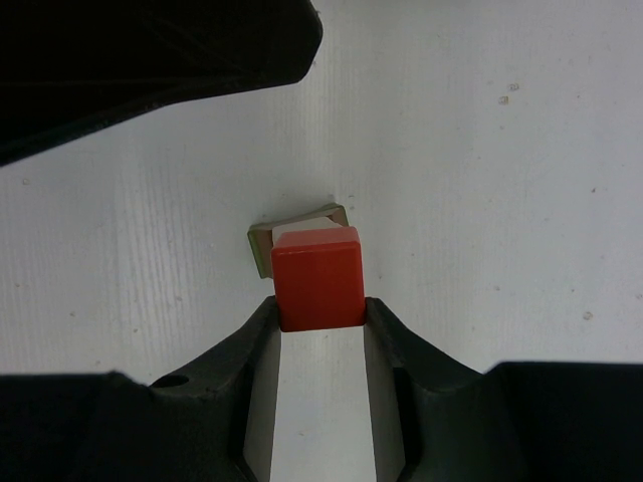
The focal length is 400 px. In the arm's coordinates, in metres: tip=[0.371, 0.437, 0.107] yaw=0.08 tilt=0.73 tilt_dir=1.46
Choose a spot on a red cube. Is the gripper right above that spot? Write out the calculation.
Red cube: at (316, 271)
Going straight down, the gripper lands at: (325, 294)
Error right in the picture ≈ -0.005 m
Error up in the picture ≈ 0.012 m
Picture right, in the arm's axes = (cos(yaw), sin(yaw)) = (cos(0.08), sin(0.08)) = (0.997, 0.080)
Picture up, in the arm's axes = (-sin(yaw), cos(yaw)) = (-0.080, 0.997)
Move = error right · picture right + error up · picture up = -0.005 · (0.997, 0.080) + 0.012 · (-0.080, 0.997) = (-0.006, 0.012) m
Target = tip + move = (0.371, 0.437) + (-0.006, 0.012) = (0.365, 0.449) m
Length of the move = √((-0.006)² + 0.012²) = 0.013 m
Lined up (within 0.02 m)? 0.013 < 0.02, so yes
